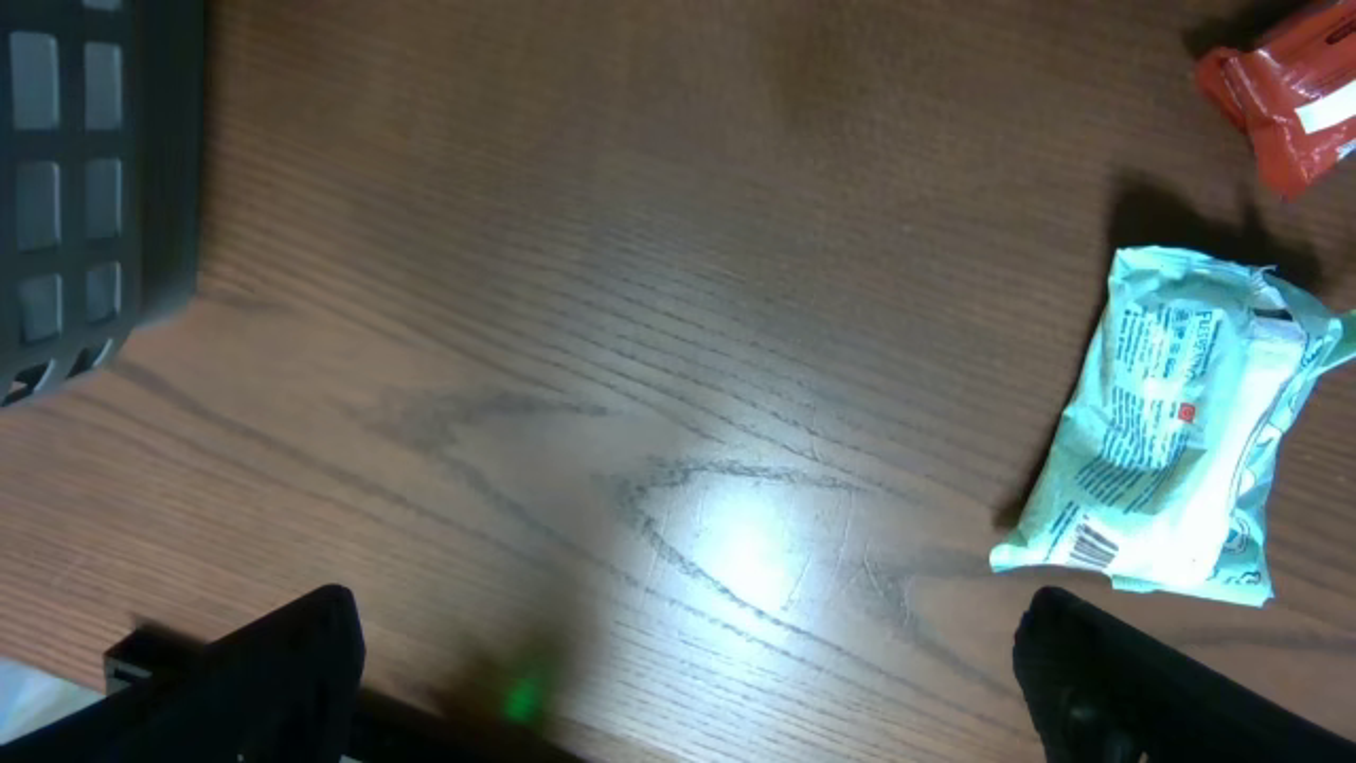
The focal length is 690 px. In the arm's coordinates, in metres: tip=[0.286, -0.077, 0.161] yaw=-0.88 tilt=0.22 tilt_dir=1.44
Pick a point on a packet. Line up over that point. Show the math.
Packet: pixel (1217, 340)
Where the gripper would land: (751, 340)
Error right in the image ≈ 0.135 m
Error up in the image ≈ 0.017 m
Image right, in the arm's axes = (cos(yaw), sin(yaw)) = (cos(-0.88), sin(-0.88)) = (0.637, -0.771)
Image up, in the arm's axes = (-sin(yaw), cos(yaw)) = (0.771, 0.637)
Move = error right × image right + error up × image up = 0.135 × (0.637, -0.771) + 0.017 × (0.771, 0.637) = (0.099, -0.093) m
Goal = tip + move = (0.286, -0.077) + (0.099, -0.093) = (0.385, -0.170) m
Distance to move = √(0.099² + (-0.093)²) = 0.136 m
Lined up already (within 0.02 m)? 0.136 ≥ 0.02, so no
